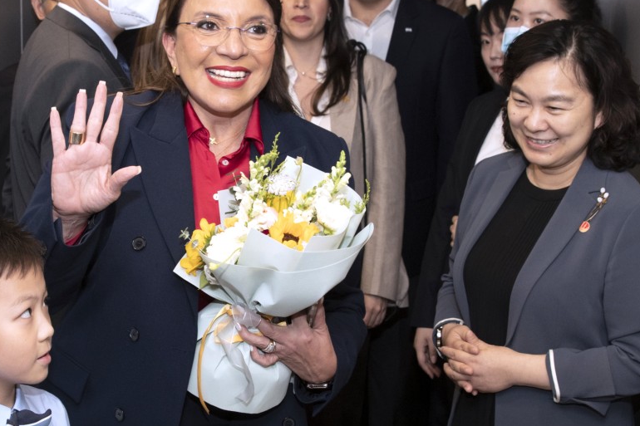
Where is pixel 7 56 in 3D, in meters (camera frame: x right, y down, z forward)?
(-1.40, -0.70, 3.87)

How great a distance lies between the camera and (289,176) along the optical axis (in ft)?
6.14

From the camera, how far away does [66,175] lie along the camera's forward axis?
6.02 feet

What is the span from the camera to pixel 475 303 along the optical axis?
8.25 ft

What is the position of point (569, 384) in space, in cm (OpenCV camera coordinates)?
(64, 44, 226)

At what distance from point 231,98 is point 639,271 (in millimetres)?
1119

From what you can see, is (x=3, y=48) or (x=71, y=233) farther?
(x=3, y=48)

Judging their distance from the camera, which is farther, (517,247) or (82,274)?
(517,247)

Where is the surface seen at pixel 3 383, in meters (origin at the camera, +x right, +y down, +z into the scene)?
(-0.66, 0.36, 1.82)

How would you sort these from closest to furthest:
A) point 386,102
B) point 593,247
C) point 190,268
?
point 190,268
point 593,247
point 386,102

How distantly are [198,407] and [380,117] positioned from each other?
1716mm

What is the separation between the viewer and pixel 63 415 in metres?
1.94

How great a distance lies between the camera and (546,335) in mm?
2334

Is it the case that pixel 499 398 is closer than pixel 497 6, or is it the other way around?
pixel 499 398

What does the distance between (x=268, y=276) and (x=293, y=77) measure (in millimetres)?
1898

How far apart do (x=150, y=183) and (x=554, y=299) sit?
110 centimetres

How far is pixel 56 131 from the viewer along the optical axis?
6.02ft

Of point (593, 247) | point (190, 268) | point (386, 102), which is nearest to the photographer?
point (190, 268)

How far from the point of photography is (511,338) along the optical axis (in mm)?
2382

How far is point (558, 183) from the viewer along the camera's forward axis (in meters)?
2.48

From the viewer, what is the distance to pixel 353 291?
2240mm

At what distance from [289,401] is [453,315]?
0.76 m

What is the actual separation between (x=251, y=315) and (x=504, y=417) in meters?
0.93
